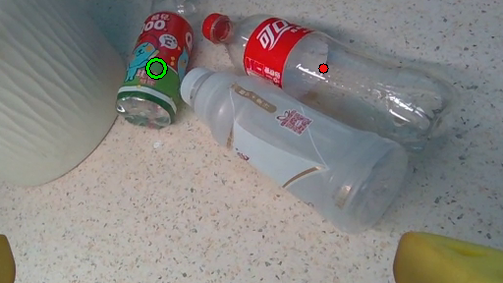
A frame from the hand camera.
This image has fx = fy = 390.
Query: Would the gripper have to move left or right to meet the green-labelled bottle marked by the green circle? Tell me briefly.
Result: Left, no doubt.
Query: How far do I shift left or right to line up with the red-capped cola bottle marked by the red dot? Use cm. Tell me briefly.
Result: Estimate: 9.6 cm right.
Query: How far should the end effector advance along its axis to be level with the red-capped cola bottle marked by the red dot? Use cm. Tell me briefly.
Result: 21.4 cm along the approach axis.
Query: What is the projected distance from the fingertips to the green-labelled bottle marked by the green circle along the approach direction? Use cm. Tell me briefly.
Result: Around 29.6 cm to go.
